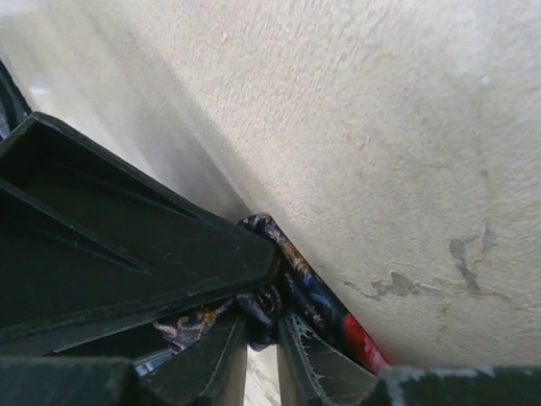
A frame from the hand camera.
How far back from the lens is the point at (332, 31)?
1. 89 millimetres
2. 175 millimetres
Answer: 1.
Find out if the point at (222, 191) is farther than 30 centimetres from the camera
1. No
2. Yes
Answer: 1.
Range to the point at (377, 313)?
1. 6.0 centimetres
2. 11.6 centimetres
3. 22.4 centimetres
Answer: 2.
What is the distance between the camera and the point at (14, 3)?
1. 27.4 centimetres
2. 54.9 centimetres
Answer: 1.
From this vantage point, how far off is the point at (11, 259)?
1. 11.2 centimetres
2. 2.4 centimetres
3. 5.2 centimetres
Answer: 1.
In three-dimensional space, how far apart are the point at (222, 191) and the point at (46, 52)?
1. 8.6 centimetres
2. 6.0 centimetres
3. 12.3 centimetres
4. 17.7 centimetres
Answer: 4.
